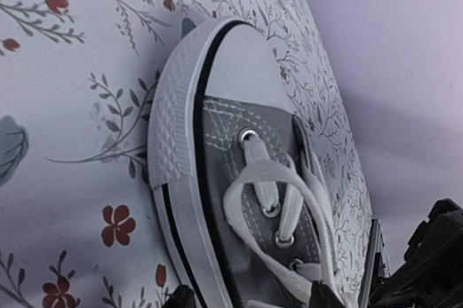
### fingertips to the shoe at column 242, row 198, forward component along the tool axis only? Round it.
Approximately 3 cm

### In the wrist cam, what up/down offset separates the end effector's pointing axis from the shoe at column 242, row 198? Round it.
2 cm up

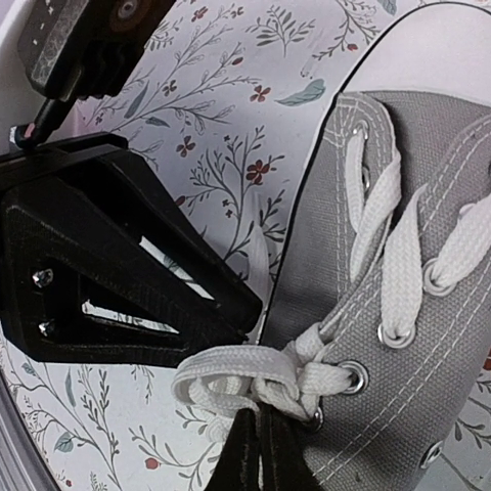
### fingertips to the shoe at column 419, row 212, forward component along the tool axis only? Round it.
Approximately 1 cm

### In the wrist cam, what up/down offset separates the end effector's pointing axis from the shoe? Round it.
6 cm up

